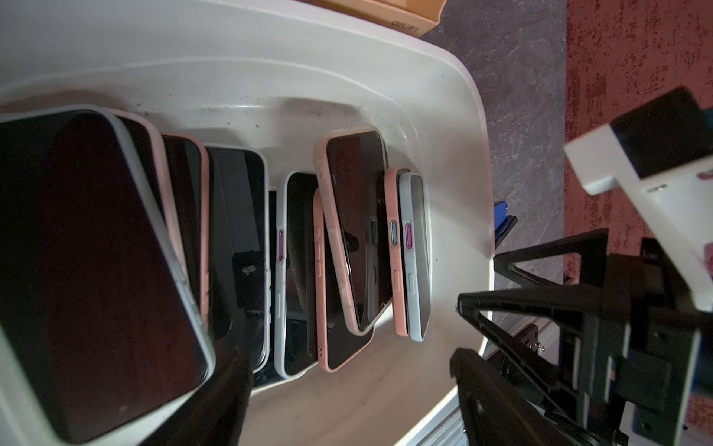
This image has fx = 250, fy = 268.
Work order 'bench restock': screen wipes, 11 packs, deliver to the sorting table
Question: I want to know how far the big white-cased phone at (97, 270) is from the camera. Give it in mm. Format: JSON
Answer: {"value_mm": 125}

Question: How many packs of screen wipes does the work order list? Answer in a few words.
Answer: 11 packs

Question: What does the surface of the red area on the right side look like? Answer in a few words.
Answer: mottled, with darker patches

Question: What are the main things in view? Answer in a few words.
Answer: phones, a pale bin, black gripper parts

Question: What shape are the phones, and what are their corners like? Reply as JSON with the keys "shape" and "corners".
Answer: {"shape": "rectangular", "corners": "rounded"}

